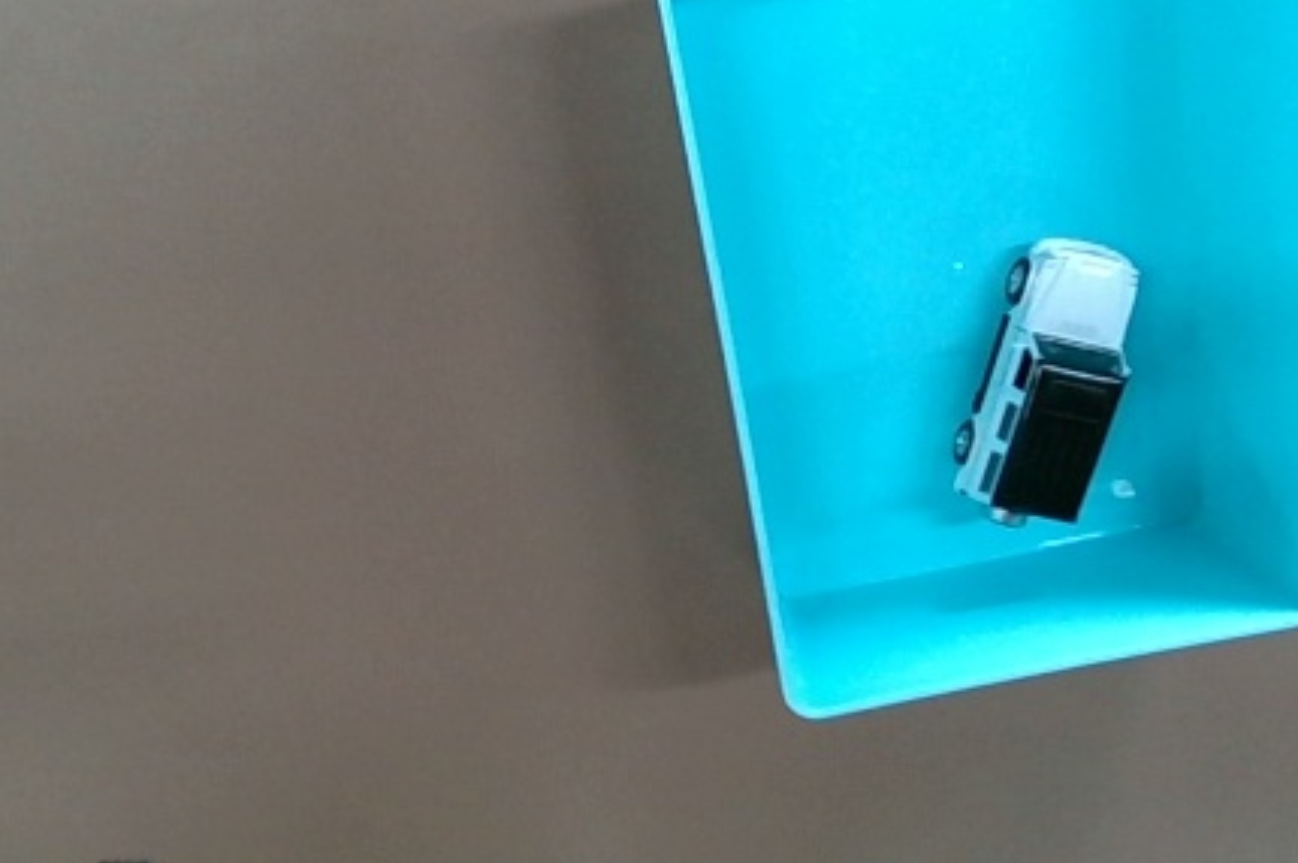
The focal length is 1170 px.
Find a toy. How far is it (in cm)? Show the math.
Pixel: (1033, 436)
Edge pixels: (1003, 523), (1094, 245)
Size in the image = sqrt((1094 - 1003)**2 + (523 - 245)**2) = 293 px
Real size ~ 13.2 cm
Depth = focal length * real size / size in the image = 1170 * 13.2 / 293 = 52.7 cm
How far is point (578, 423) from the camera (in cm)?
56.6
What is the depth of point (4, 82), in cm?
51.6
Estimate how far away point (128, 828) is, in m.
0.630
